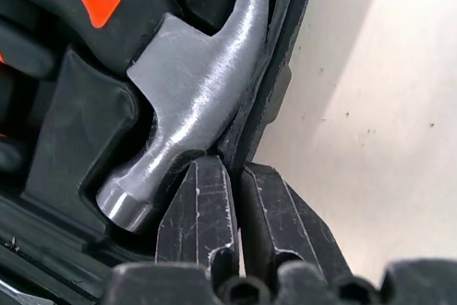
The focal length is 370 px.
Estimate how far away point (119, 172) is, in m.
0.111
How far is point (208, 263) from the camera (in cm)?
6.1
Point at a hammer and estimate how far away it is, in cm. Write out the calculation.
Position in the image: (200, 78)
Opposite edges: (144, 50), (235, 113)
Span in pixels = √((235 − 144)² + (113 − 50)²) = 111 px
Physical span ≈ 3.3 cm
Distance = focal length × physical span / span in pixels = 370 × 3.3 / 111 = 11.0 cm
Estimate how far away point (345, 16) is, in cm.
11.9
